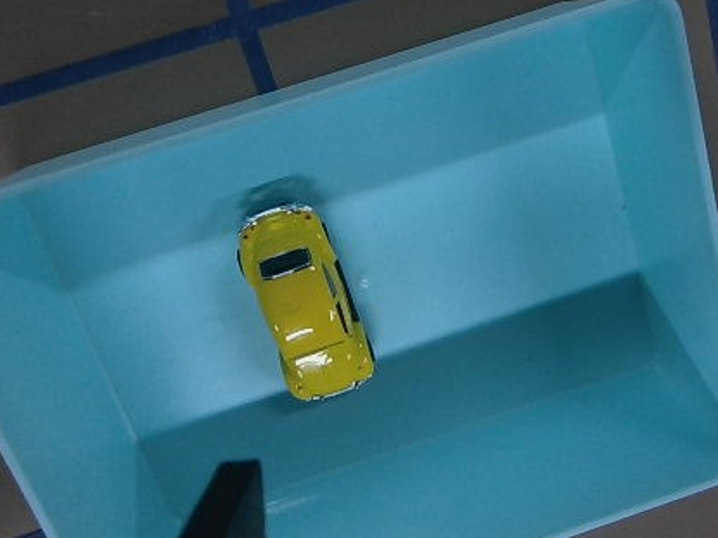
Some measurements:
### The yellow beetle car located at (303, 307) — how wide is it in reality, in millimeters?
46 mm

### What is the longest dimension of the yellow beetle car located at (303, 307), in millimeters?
107 mm

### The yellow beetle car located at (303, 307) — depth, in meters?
0.401 m

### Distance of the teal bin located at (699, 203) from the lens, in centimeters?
35.4 cm

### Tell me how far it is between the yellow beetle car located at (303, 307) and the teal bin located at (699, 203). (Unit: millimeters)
195 mm

